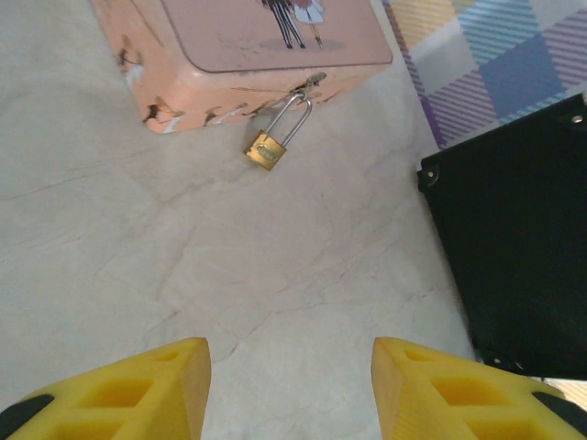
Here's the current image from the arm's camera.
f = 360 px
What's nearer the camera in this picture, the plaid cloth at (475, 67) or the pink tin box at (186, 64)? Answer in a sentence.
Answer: That's the pink tin box.
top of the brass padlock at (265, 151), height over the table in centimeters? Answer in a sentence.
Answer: It reaches 5.4cm.
